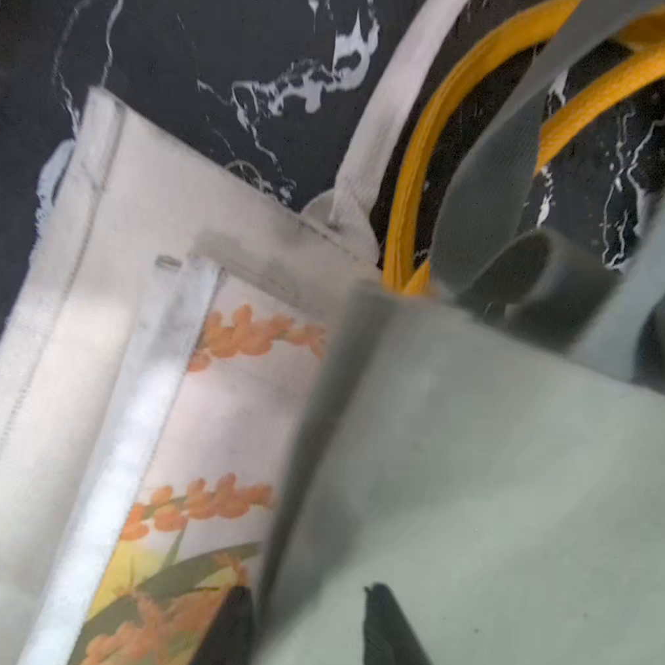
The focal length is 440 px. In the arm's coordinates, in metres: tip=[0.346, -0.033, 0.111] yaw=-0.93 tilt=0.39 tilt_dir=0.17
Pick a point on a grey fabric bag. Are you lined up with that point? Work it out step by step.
Grey fabric bag: at (633, 563)
Where the gripper would land: (272, 456)
Error right in the picture ≈ 0.112 m
Error up in the picture ≈ -0.019 m
Picture right, in the arm's axes = (cos(yaw), sin(yaw)) = (cos(-0.93), sin(-0.93)) = (0.598, -0.802)
Picture up, in the arm's axes = (-sin(yaw), cos(yaw)) = (0.802, 0.598)
Move = error right × picture right + error up × picture up = 0.112 × (0.598, -0.802) + (-0.019) × (0.802, 0.598) = (0.052, -0.101) m
Target = tip + move = (0.346, -0.033) + (0.052, -0.101) = (0.398, -0.134) m
Length of the move = √(0.052² + (-0.101)²) = 0.114 m
Lined up (within 0.02 m)? 0.114 ≥ 0.02, so no
